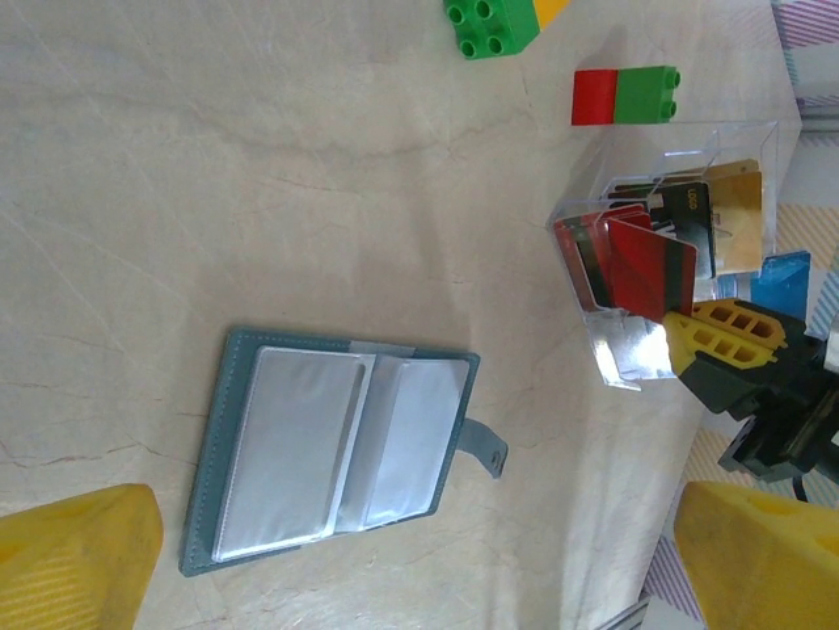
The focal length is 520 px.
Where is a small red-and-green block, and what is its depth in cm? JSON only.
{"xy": [645, 101], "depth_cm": 30.3}
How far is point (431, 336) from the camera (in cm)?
28.4
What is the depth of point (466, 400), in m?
0.309
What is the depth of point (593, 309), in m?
0.386
